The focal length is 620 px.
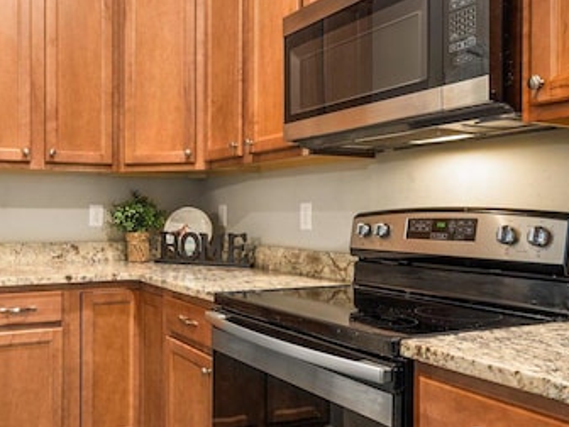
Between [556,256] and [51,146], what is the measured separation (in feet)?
6.83

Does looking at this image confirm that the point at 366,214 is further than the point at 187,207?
No

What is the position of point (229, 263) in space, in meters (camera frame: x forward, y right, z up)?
(2.87, -0.26, -0.23)

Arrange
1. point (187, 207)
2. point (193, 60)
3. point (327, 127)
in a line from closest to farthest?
point (327, 127), point (193, 60), point (187, 207)

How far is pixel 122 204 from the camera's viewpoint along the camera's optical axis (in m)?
3.20

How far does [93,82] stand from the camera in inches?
112

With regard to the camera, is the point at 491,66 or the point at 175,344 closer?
the point at 491,66

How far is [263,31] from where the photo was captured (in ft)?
7.91

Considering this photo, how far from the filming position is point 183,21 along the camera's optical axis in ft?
9.31

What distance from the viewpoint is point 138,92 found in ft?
9.46

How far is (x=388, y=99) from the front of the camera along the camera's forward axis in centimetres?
174

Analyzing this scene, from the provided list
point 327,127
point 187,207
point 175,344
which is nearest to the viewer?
point 327,127

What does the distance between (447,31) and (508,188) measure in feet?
1.73

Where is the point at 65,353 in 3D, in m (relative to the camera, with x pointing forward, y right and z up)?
(2.47, -0.91, -0.58)

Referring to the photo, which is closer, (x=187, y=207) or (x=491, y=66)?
(x=491, y=66)

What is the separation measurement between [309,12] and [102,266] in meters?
1.50

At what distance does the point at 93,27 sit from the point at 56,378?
5.28ft

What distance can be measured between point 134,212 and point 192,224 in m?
0.30

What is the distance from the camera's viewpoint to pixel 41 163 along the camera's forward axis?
8.89 feet

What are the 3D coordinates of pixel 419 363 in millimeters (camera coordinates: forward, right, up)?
(1292, 262, -300)

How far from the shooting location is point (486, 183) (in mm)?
1932

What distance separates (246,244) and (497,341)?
5.79ft

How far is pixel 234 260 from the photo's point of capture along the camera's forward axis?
2.89 meters
